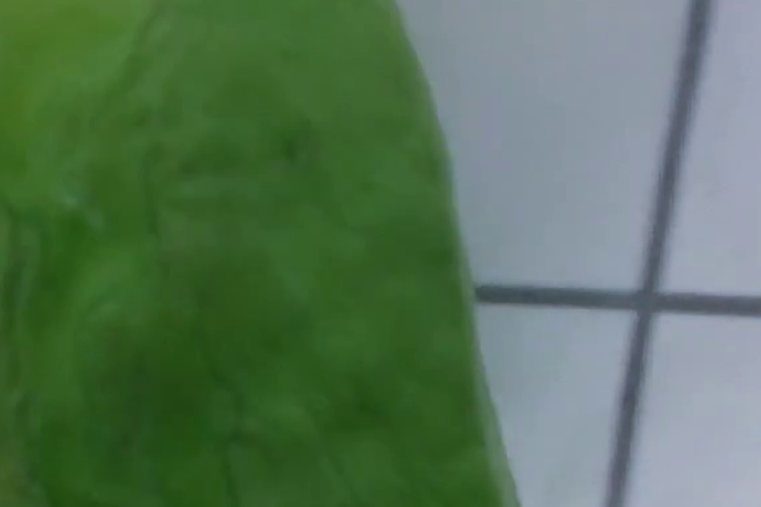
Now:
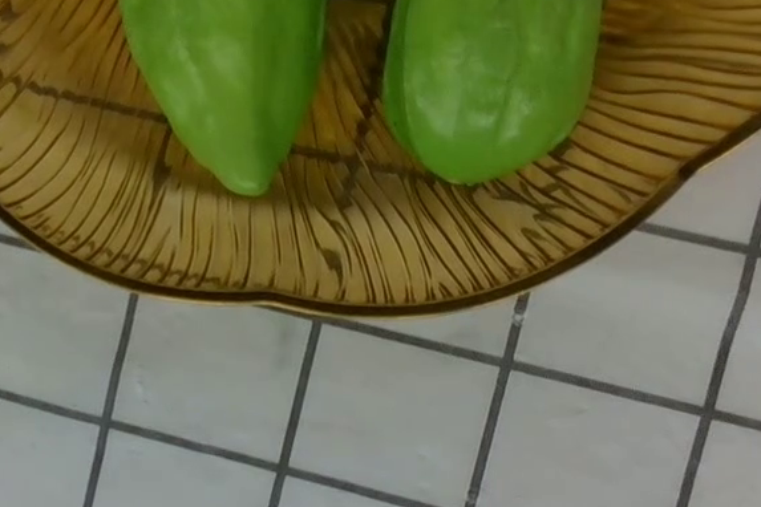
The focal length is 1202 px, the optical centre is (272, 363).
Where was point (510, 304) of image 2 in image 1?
out of view
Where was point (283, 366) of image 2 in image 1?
out of view
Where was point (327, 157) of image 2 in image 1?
out of view
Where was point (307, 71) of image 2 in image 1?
out of view
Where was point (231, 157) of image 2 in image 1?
out of view
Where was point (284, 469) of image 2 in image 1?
out of view
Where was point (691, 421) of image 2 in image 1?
out of view
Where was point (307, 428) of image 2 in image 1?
out of view
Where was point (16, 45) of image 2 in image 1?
out of view
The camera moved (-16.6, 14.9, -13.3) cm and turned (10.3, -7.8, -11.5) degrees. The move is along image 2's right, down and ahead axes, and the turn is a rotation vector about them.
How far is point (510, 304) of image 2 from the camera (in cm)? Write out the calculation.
Same point in image 1: out of view, so can't triangulate
Depth: about 29.5 cm
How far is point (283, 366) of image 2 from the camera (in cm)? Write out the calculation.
Same point in image 1: out of view, so can't triangulate
Depth: about 30.6 cm
